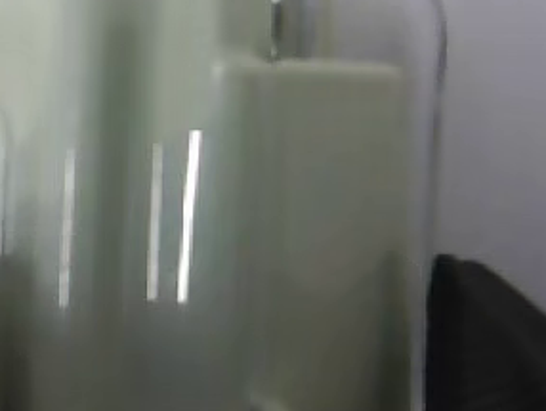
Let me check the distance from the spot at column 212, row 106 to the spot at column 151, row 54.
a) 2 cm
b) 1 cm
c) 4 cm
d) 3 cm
b)
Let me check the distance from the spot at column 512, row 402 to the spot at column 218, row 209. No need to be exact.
3 cm.
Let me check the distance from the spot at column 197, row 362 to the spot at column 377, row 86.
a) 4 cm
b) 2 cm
a)
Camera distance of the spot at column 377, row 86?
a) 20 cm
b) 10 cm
b)
